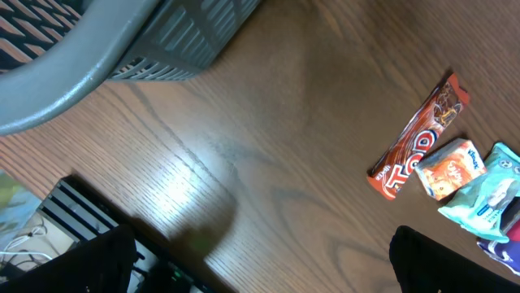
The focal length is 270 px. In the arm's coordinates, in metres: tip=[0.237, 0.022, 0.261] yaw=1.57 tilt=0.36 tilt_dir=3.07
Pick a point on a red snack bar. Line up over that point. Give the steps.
Red snack bar: pixel (447, 101)
Going straight down, the gripper lands at: (255, 151)
Offset right in the image ≈ 0.243 m
Offset up in the image ≈ 0.071 m
Image right, in the arm's axes = (cos(yaw), sin(yaw)) = (cos(1.57), sin(1.57)) = (0.001, 1.000)
Image up, in the arm's axes = (-sin(yaw), cos(yaw)) = (-1.000, 0.001)
Move = offset right · image right + offset up · image up = 0.243 · (0.001, 1.000) + 0.071 · (-1.000, 0.001) = (-0.071, 0.243) m
Goal = tip + move = (0.237, 0.022) + (-0.071, 0.243) = (0.166, 0.265) m
Length of the move = √((-0.071)² + 0.243²) = 0.253 m
Lined up before moving (within 0.02 m)? 0.253 ≥ 0.02, so no
